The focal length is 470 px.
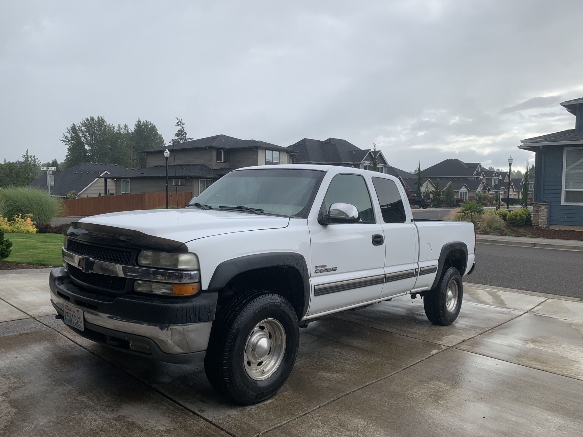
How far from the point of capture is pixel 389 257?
5.14 m

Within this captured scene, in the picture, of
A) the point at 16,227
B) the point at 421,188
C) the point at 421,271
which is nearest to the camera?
the point at 421,271

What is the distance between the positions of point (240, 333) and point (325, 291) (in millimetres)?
1079

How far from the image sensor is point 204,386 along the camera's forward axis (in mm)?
4078

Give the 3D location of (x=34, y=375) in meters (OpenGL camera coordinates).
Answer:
(-2.22, -1.36, -4.09)

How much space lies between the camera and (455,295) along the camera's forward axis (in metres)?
6.67

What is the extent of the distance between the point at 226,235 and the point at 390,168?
218 ft

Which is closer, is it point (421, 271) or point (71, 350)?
point (71, 350)

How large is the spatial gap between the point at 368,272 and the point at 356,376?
1.02 metres

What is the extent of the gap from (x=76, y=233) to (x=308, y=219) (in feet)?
6.42

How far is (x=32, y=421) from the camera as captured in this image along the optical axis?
329 cm

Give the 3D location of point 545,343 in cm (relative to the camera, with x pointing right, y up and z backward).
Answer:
(311, -153, -580)

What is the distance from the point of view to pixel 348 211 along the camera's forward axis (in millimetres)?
4207

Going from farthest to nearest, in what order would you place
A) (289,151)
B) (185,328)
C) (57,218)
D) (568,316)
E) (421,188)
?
(421,188), (289,151), (57,218), (568,316), (185,328)

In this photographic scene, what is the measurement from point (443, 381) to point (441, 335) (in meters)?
1.61

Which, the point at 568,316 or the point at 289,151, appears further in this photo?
the point at 289,151

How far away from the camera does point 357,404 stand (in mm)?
3844

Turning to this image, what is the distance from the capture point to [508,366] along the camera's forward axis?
193 inches

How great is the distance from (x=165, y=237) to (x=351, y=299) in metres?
2.11

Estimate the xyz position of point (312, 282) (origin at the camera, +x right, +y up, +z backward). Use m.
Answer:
(0.18, -0.56, -4.15)

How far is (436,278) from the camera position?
6.11 meters

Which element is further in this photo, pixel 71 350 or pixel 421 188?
pixel 421 188

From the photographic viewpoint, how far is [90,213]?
39438mm
